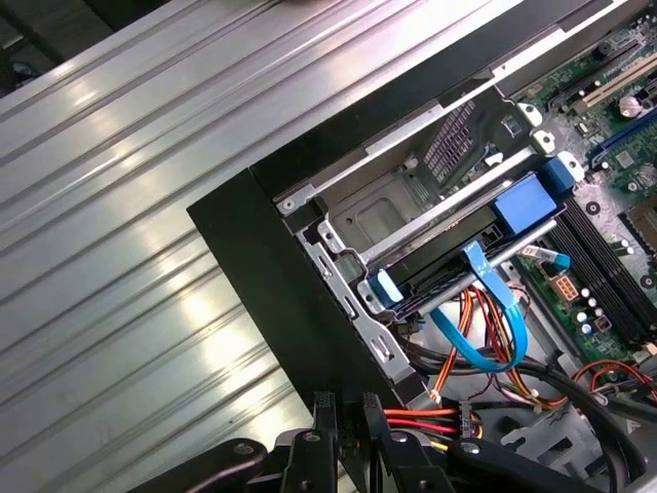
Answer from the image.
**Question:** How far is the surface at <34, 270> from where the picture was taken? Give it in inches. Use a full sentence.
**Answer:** The surface at <34, 270> is at a depth of 14.4 in.

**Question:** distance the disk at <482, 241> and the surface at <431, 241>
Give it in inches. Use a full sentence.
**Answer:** In the real scene, the disk at <482, 241> and the surface at <431, 241> are separated by 1.0 in, point to point.

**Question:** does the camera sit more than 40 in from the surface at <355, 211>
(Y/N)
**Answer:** N

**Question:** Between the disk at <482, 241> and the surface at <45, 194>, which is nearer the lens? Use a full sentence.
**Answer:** Of the two, the surface at <45, 194> and the disk at <482, 241>, the one nearest the camera is the disk at <482, 241>.

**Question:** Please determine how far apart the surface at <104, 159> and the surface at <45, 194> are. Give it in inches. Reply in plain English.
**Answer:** Straight-line distance, the surface at <104, 159> to the surface at <45, 194>: 2.5 in.

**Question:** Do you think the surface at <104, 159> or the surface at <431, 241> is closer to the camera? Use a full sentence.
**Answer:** Of the surface at <104, 159> and the surface at <431, 241>, nearest the camera position is the surface at <431, 241>.

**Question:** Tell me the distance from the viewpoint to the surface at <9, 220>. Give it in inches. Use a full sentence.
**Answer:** The estimated depth of the surface at <9, 220> from the camera is 14.7 in.

